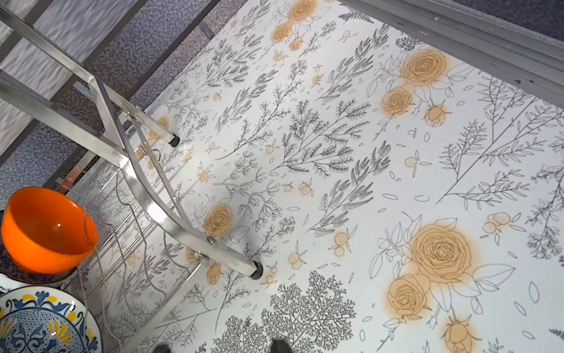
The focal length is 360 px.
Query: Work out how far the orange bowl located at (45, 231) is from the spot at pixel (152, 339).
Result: 18.5 cm.
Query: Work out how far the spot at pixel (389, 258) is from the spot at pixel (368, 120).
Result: 13.2 cm.
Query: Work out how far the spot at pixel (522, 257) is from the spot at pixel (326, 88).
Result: 23.1 cm.
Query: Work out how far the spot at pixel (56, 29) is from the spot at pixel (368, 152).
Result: 45.9 cm.
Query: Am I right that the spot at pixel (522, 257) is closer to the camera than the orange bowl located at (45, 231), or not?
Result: Yes.
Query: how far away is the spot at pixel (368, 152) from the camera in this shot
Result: 37.1 cm.
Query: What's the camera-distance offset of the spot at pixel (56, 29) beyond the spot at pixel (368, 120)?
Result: 8.3 cm.
